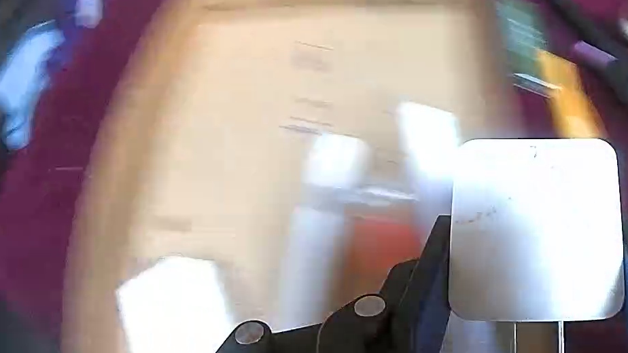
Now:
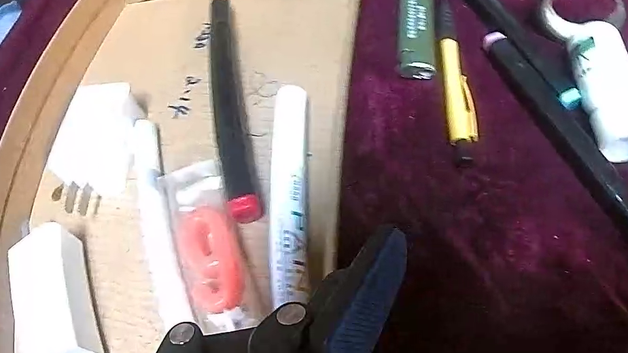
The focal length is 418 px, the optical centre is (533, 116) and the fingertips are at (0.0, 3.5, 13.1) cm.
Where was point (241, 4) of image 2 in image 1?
[345, 25]
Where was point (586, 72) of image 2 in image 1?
out of view
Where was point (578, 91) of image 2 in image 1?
out of view
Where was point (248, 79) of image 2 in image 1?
[373, 100]
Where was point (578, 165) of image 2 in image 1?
out of view
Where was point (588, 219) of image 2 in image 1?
out of view
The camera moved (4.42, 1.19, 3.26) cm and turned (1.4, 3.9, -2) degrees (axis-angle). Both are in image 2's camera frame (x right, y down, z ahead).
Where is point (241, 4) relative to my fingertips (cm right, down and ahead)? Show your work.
In image 1: (345, 25)
Lens distortion: too large to triangulate
Estimated depth ≈ 20.5 cm
Right of the camera ≈ -18.0 cm
Down from the camera ≈ -6.9 cm
Offset = (right, down, depth) - fingertips = (-18.0, -6.9, 20.5) - (0.0, 3.5, 13.1) = (-18.0, -10.4, 7.4) cm
Between the fingers? no
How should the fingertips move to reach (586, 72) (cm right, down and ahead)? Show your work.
In image 1: out of view, so can't triangulate
Estimated depth ≈ 23.0 cm
Right of the camera = (x - centre x) · depth / focal length = (586 - 533) · 23.0 / 418 = 2.9 cm
Down from the camera = (y - centre y) · depth / focal length = (72 - 116) · 23.0 / 418 = -2.4 cm
Offset = (right, down, depth) - fingertips = (2.9, -2.4, 23.0) - (0.0, 3.5, 13.1) = (2.9, -5.9, 9.9) cm
Between the fingers? no
